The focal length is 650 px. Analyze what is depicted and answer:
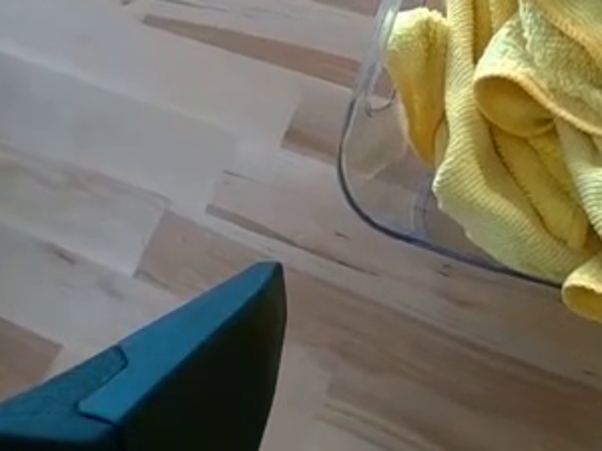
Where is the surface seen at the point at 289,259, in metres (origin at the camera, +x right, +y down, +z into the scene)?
(-0.004, 0.017, 0.338)

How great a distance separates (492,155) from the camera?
0.237 metres

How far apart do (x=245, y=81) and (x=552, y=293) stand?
20.2cm

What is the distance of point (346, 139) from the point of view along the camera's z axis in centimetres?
34.2

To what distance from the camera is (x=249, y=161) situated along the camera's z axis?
35.8 centimetres

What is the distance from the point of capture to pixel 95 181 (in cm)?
38.0

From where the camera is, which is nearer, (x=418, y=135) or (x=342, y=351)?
(x=418, y=135)

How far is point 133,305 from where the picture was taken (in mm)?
356

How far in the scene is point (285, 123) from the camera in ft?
1.172

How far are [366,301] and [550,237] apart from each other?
115 millimetres

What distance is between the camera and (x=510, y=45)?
0.231 meters

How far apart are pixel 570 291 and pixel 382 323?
124 mm

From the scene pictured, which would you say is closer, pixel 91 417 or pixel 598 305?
pixel 91 417

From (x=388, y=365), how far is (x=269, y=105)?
0.505ft

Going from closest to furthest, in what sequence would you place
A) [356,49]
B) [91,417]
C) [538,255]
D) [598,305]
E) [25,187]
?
[91,417]
[598,305]
[538,255]
[356,49]
[25,187]

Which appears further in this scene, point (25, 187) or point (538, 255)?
point (25, 187)

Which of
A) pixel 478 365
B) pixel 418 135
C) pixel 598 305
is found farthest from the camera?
pixel 478 365

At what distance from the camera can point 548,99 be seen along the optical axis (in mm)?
213

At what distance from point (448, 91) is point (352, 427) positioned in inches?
6.42

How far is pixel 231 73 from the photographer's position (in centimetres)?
37.4

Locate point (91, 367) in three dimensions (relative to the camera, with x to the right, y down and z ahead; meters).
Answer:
(-0.022, 0.015, 0.075)

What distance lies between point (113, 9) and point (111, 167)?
0.337ft

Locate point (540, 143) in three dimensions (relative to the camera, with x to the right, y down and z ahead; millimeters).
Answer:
(91, -31, 235)
